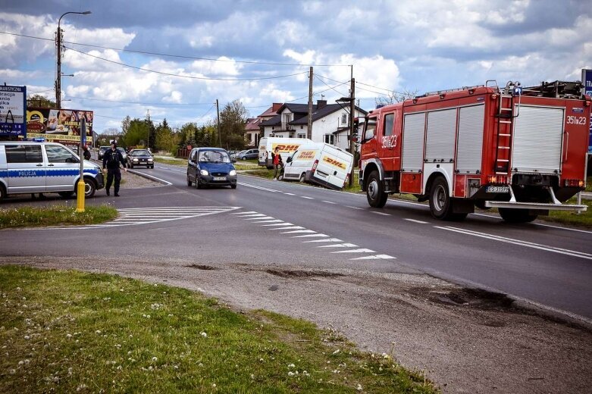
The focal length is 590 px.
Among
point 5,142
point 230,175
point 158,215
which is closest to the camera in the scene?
point 158,215

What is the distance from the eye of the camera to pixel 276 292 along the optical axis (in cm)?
742

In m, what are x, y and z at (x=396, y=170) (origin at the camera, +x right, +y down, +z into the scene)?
(3.12, -0.81, 18.19)

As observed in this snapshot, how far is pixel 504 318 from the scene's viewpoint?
20.7 ft

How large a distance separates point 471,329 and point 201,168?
23.3 m

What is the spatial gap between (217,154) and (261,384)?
1008 inches

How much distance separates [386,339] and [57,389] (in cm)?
287

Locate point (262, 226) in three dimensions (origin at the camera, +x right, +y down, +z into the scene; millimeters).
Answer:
(-823, 720, 14484)

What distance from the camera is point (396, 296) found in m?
7.26

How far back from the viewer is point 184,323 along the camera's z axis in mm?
5508

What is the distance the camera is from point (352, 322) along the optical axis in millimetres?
6000

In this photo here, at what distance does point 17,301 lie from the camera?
6246 mm

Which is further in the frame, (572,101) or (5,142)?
(5,142)

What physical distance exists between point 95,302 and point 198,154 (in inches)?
912

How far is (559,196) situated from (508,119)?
2.43 m

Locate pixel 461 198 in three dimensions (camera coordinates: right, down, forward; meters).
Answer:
(4.22, 0.03, 14.98)

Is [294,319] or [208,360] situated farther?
[294,319]

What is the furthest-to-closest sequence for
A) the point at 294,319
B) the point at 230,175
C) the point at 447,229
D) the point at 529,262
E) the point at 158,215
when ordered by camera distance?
the point at 230,175, the point at 158,215, the point at 447,229, the point at 529,262, the point at 294,319

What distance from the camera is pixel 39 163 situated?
68.8 ft

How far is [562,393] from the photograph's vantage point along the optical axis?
167 inches

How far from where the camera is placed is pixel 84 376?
4.13m

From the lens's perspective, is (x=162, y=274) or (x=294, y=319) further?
(x=162, y=274)

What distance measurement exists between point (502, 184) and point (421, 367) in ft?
34.3
